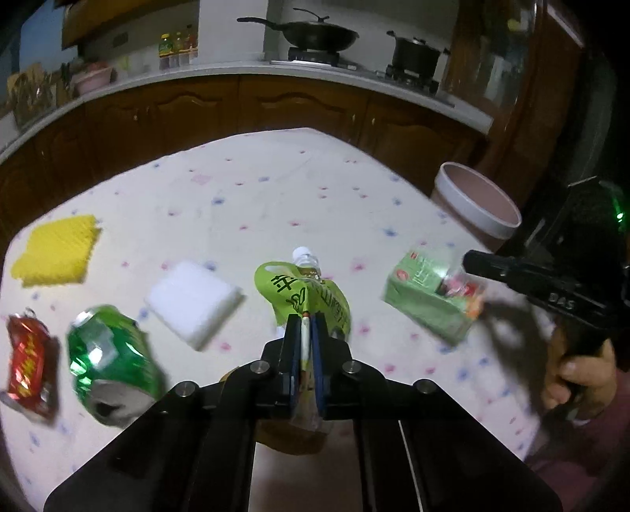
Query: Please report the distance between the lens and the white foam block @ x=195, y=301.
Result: Approx. 0.172 meters
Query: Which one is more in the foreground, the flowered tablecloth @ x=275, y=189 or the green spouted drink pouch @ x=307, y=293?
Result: The green spouted drink pouch
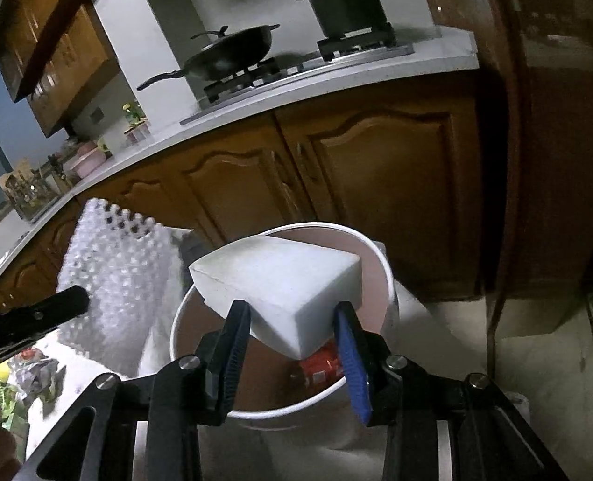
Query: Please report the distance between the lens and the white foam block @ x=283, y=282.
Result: Approx. 0.121 meters
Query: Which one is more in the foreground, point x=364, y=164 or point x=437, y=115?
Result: Point x=437, y=115
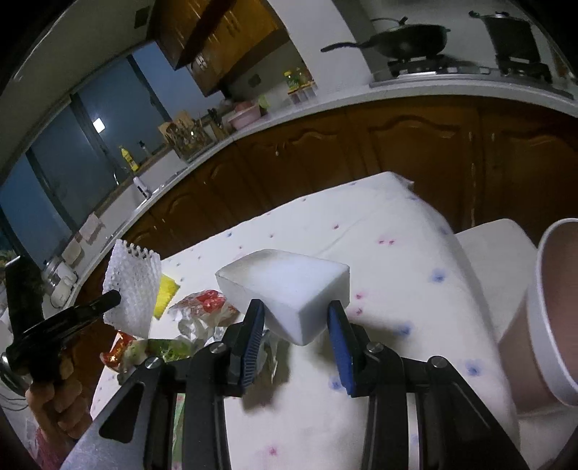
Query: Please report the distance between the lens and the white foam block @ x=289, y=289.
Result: Approx. 0.121 meters
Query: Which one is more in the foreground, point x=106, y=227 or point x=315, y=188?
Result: Point x=315, y=188
